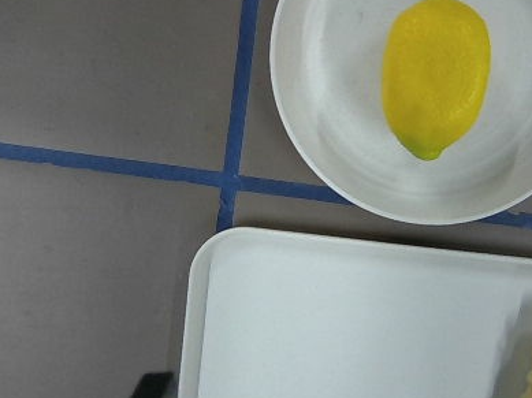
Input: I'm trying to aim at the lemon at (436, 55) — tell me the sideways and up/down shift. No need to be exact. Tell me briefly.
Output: Translate 49 millimeters to the right and 90 millimeters up.
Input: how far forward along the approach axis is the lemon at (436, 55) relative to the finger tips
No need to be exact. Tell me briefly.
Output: About 187 millimeters along the axis.
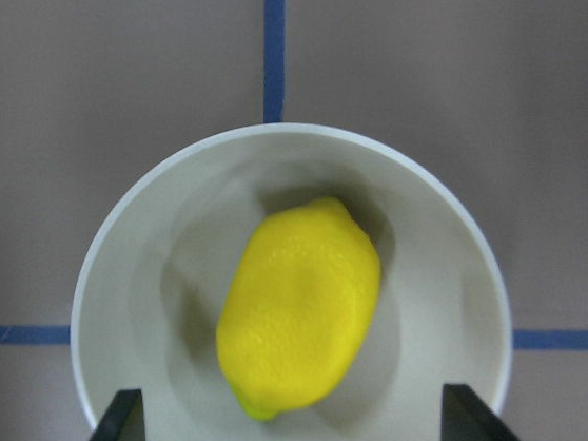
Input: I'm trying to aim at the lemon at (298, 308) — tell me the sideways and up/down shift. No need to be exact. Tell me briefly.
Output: Translate 5 millimeters to the right and 23 millimeters up.
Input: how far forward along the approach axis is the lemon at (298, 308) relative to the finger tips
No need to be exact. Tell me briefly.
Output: About 23 millimeters along the axis.
